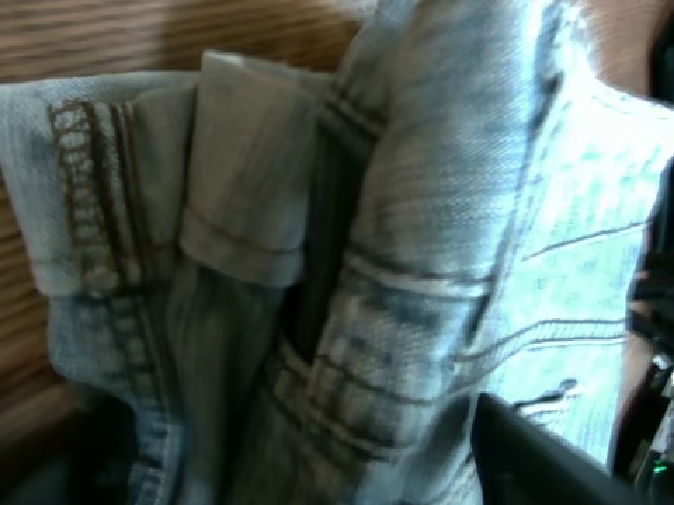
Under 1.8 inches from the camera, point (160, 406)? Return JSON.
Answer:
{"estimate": false}
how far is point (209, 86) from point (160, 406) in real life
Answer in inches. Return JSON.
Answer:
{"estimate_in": 2.5}
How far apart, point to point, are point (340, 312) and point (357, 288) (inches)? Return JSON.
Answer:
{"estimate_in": 0.2}
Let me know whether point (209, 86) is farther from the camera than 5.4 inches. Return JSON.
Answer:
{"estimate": false}
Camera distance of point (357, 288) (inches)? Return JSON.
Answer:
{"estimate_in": 3.3}
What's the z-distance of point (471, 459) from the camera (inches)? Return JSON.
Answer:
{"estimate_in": 3.9}
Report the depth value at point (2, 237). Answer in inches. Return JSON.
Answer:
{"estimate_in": 2.9}
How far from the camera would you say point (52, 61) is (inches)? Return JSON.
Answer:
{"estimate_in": 3.0}
